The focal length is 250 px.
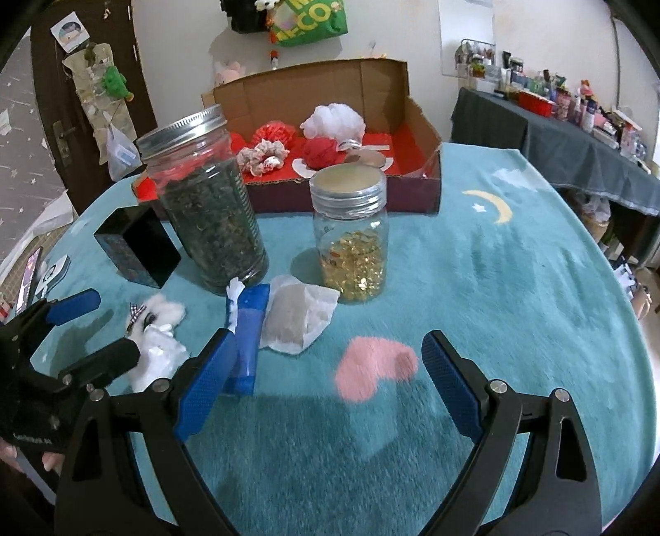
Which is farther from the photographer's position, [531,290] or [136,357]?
[531,290]

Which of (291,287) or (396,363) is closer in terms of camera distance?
(396,363)

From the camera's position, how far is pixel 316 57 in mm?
940

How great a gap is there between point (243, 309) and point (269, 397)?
0.056 metres

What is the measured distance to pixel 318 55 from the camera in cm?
93.1

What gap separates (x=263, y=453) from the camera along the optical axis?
0.100 metres

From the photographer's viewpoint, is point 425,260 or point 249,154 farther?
point 249,154

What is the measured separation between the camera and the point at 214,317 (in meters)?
0.168

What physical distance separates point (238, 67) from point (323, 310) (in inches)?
55.65

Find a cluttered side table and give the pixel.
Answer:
(578, 136)

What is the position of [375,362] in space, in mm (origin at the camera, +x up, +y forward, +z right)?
(-55, 133, 26)

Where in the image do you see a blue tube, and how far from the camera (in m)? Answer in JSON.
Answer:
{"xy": [248, 330], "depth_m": 0.142}

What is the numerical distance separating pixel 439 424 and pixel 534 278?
0.453 feet

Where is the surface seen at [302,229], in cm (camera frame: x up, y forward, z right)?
(3.1, 22.8, -2.3)

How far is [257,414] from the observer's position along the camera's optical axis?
0.116m

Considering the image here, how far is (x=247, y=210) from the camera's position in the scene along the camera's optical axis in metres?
0.160

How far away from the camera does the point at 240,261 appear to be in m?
0.168

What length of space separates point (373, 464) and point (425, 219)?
19.7 centimetres

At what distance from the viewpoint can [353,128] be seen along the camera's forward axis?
1.057 feet

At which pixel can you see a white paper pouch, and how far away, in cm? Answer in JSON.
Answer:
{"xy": [297, 318], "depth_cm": 14.4}
